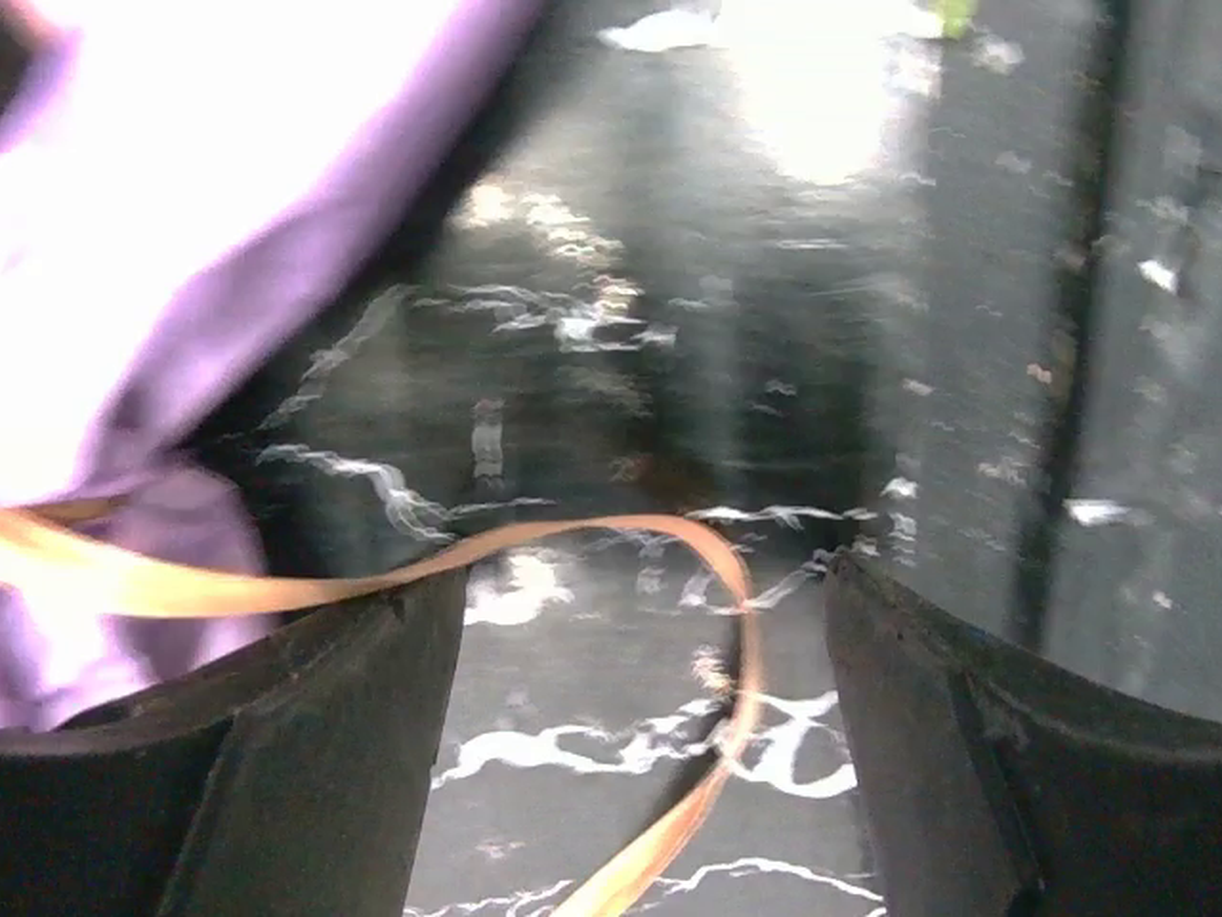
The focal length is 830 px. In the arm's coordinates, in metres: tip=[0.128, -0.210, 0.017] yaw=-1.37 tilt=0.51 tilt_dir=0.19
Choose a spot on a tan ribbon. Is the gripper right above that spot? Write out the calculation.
Tan ribbon: at (8, 545)
Spot straight below the gripper: (640, 558)
Error right in the image ≈ -0.074 m
Error up in the image ≈ 0.026 m
Image right, in the arm's axes = (cos(yaw), sin(yaw)) = (cos(-1.37), sin(-1.37)) = (0.199, -0.980)
Image up, in the arm's axes = (-sin(yaw), cos(yaw)) = (0.980, 0.199)
Move = error right × image right + error up × image up = -0.074 × (0.199, -0.980) + 0.026 × (0.980, 0.199) = (0.011, 0.078) m
Goal = tip + move = (0.128, -0.210) + (0.011, 0.078) = (0.139, -0.132) m
Distance to move = √(0.011² + 0.078²) = 0.079 m
Lined up (within 0.02 m)? 0.079 ≥ 0.02, so no
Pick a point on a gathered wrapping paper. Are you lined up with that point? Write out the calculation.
Gathered wrapping paper: at (220, 142)
Spot straight below the gripper: (640, 558)
Error right in the image ≈ -0.041 m
Error up in the image ≈ 0.072 m
Image right, in the arm's axes = (cos(yaw), sin(yaw)) = (cos(-1.37), sin(-1.37)) = (0.199, -0.980)
Image up, in the arm's axes = (-sin(yaw), cos(yaw)) = (0.980, 0.199)
Move = error right × image right + error up × image up = -0.041 × (0.199, -0.980) + 0.072 × (0.980, 0.199) = (0.062, 0.055) m
Goal = tip + move = (0.128, -0.210) + (0.062, 0.055) = (0.190, -0.155) m
Distance to move = √(0.062² + 0.055²) = 0.083 m
Lined up (within 0.02 m)? 0.083 ≥ 0.02, so no
